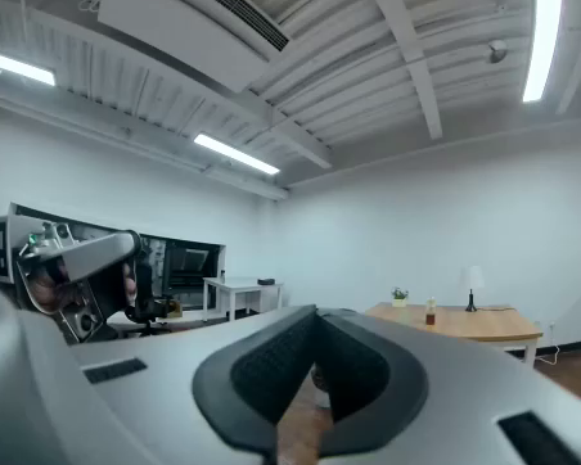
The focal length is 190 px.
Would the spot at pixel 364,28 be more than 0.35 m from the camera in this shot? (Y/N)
Y
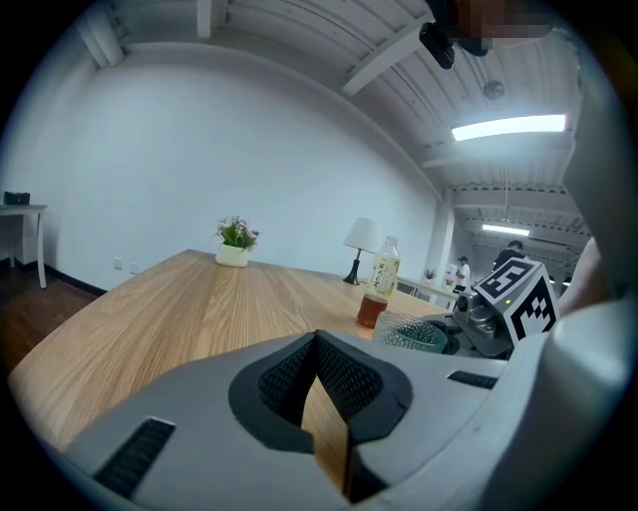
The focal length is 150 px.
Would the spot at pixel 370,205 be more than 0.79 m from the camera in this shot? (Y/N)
Y
